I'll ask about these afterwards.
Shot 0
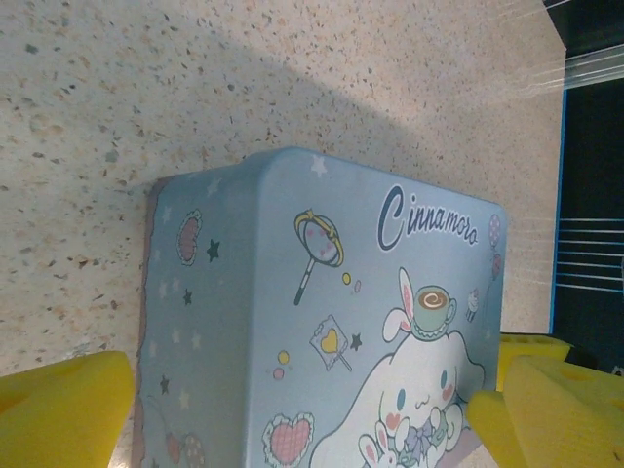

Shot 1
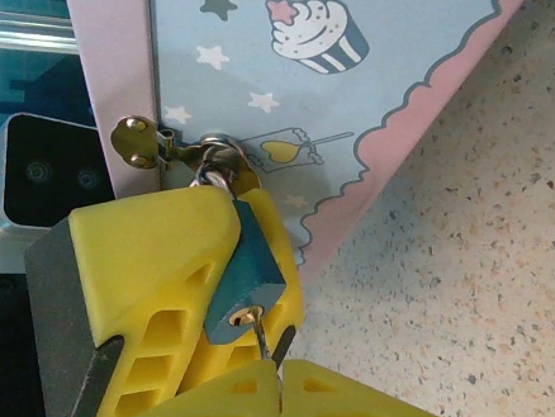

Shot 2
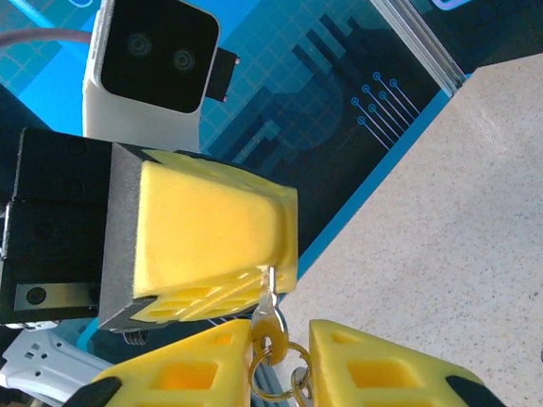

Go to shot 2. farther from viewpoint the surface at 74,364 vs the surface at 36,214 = surface at 74,364
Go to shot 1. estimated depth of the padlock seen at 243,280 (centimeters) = 10.6
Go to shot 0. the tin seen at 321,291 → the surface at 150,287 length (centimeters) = 7.1
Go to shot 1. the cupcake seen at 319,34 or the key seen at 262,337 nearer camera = cupcake
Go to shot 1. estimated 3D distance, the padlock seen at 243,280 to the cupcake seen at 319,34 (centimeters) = 5.2
